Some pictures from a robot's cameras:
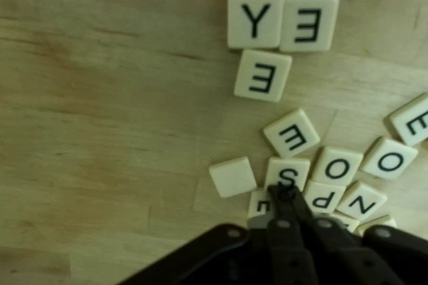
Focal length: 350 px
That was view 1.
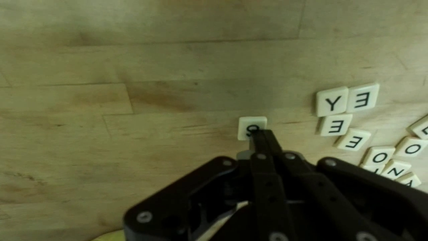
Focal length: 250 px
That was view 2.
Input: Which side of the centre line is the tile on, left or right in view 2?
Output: right
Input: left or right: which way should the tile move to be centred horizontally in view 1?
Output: left
